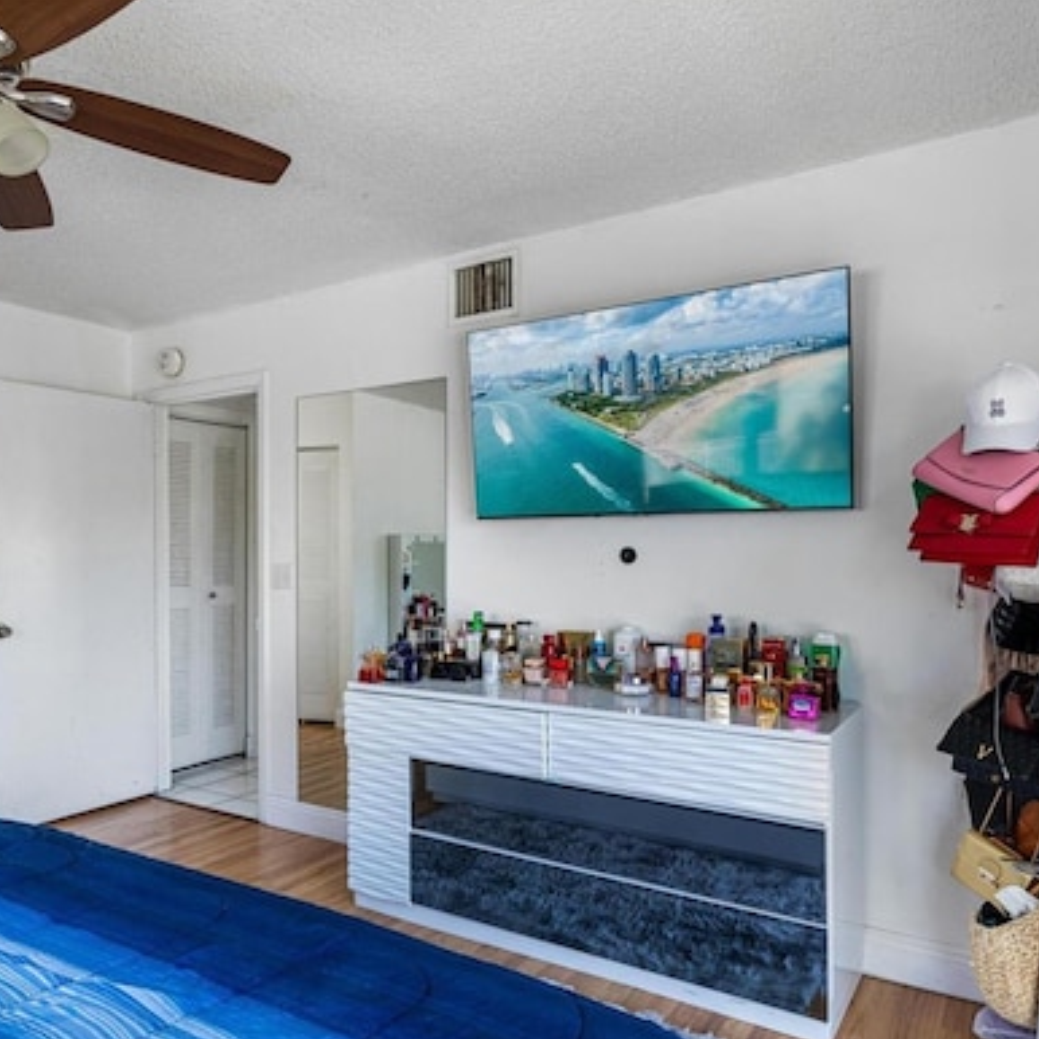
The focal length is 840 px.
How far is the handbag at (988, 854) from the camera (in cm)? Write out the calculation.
Edges: (991, 798), (1027, 889)
Actual span ≈ 23.4 cm
Span in the image = √((1027 - 991)² + (889 - 798)²) = 98 px
Distance from the camera = focal length × actual span / span in the image = 840 × 23.4 / 98 = 200.6 cm
